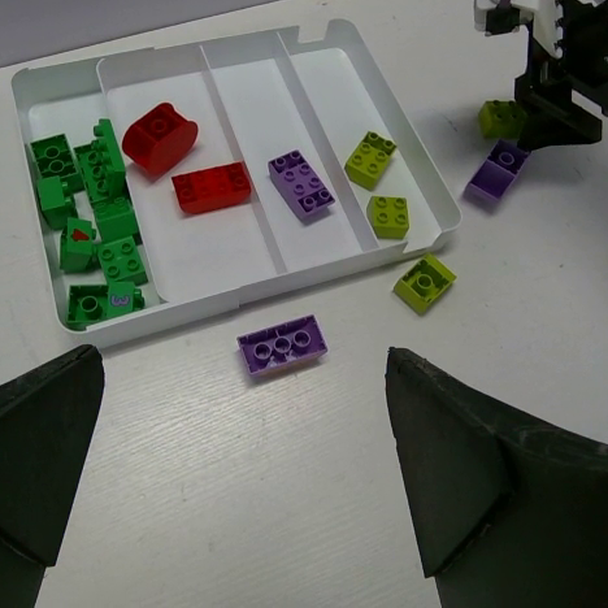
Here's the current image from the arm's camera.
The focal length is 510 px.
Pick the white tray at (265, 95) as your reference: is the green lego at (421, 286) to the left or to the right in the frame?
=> right
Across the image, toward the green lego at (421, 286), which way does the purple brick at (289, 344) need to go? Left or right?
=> right
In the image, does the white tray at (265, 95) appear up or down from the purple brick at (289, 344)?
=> up
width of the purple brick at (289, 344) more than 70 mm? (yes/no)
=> no
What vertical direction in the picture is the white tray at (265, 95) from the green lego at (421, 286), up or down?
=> up
